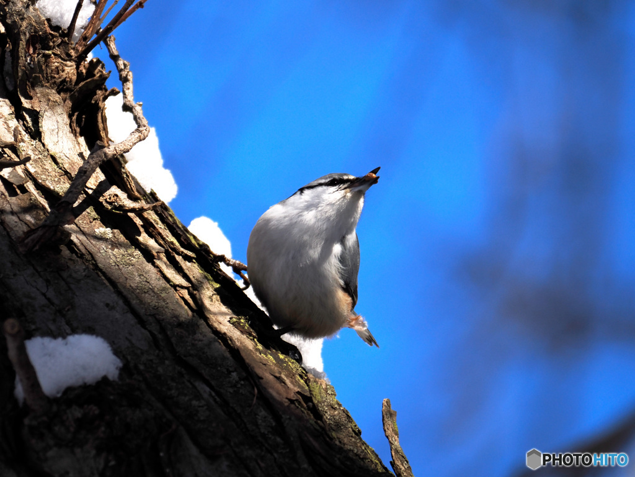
**Question:** hey which is further back, the bare twig seen at x=93, y=160 or the white snow clump seen at x=140, y=153
**Answer:** the white snow clump

**Question:** Which is nearer to the camera, would you say: the point at x=66, y=271 or the point at x=260, y=253?
**Answer:** the point at x=66, y=271

**Question:** Quick one: depth of the point at x=37, y=99? A rough figure will do.
**Answer:** 0.34m

